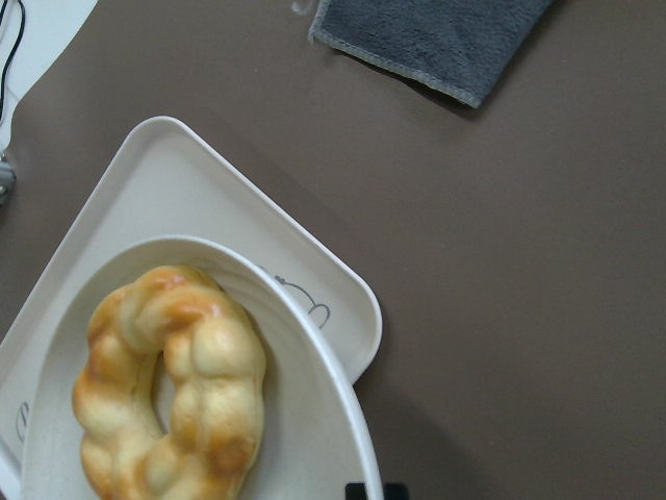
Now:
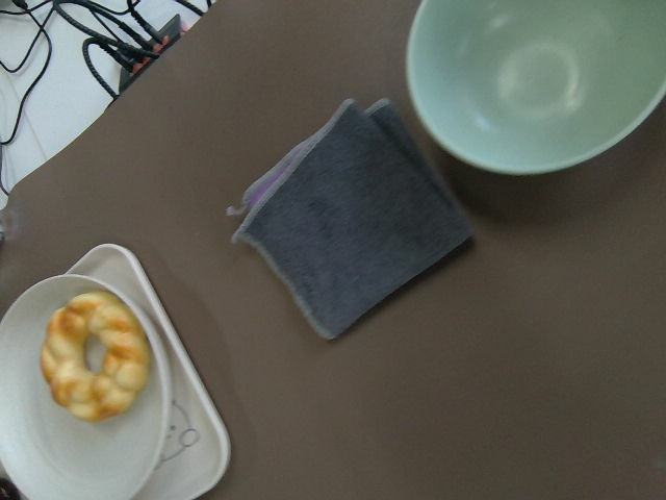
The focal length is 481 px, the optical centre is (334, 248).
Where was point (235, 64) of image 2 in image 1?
out of view
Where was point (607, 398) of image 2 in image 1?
out of view
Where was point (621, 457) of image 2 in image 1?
out of view
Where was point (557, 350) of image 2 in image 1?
out of view
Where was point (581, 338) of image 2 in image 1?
out of view
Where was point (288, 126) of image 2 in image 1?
out of view
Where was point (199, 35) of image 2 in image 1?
out of view
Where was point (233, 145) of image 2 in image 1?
out of view
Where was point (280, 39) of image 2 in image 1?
out of view
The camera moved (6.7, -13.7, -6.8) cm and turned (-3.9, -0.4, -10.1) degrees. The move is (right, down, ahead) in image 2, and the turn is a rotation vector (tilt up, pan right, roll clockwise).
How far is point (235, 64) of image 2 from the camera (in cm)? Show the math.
Same point in image 1: out of view, so can't triangulate
Depth ≈ 37.7 cm
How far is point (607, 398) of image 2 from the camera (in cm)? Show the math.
Same point in image 1: out of view, so can't triangulate
Depth ≈ 28.4 cm
